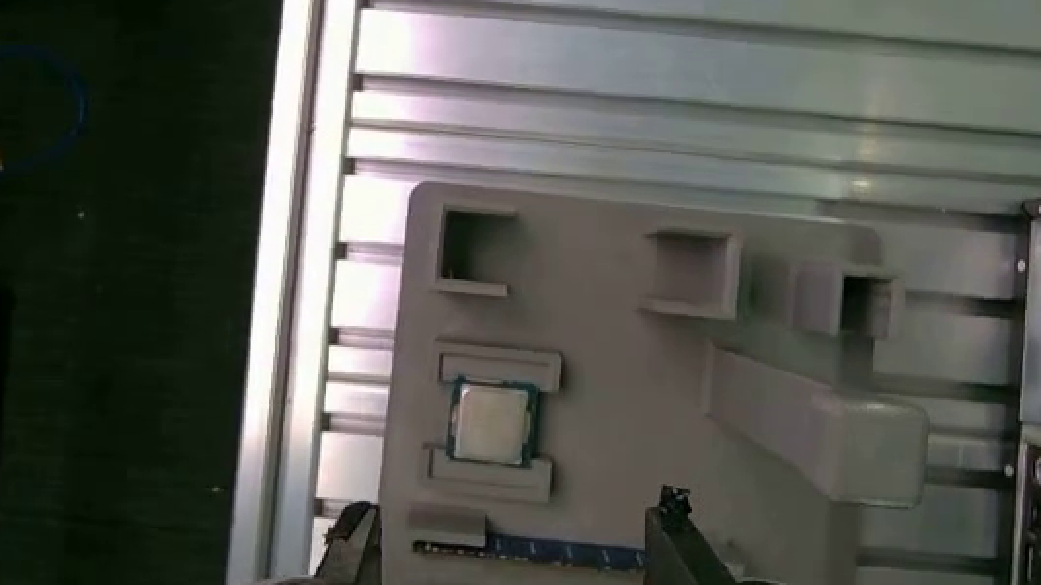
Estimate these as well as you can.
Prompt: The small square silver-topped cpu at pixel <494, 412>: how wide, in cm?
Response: 3.6

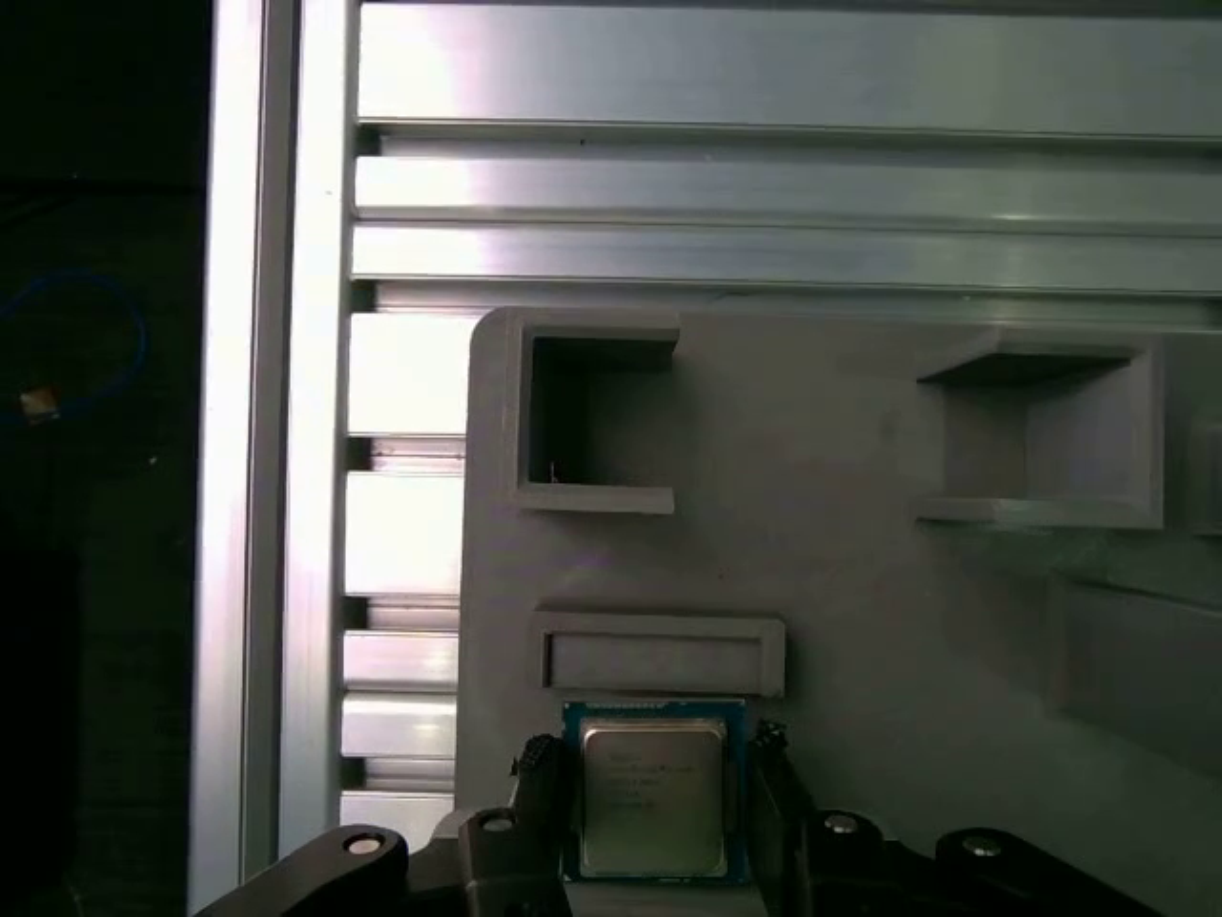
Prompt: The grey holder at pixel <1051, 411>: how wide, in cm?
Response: 4.6

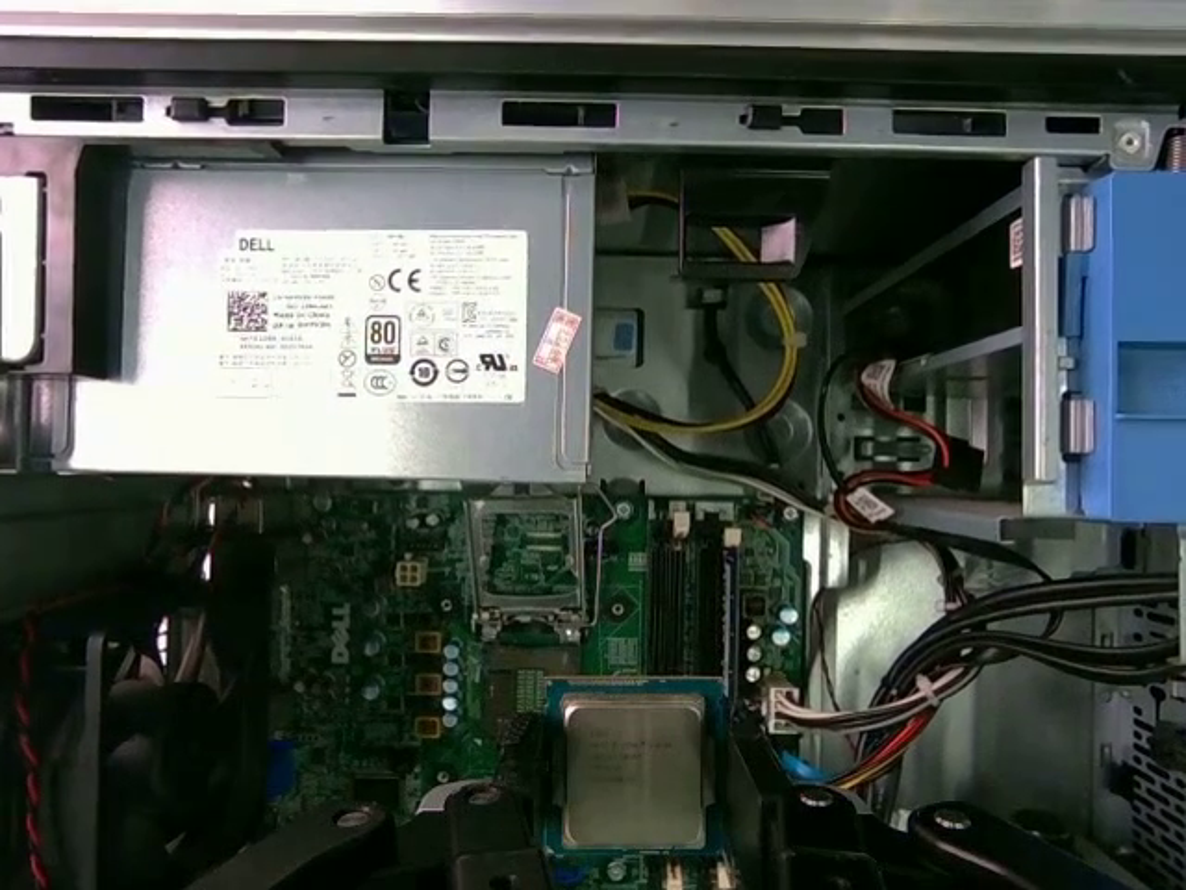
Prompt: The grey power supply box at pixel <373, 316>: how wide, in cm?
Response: 7.7

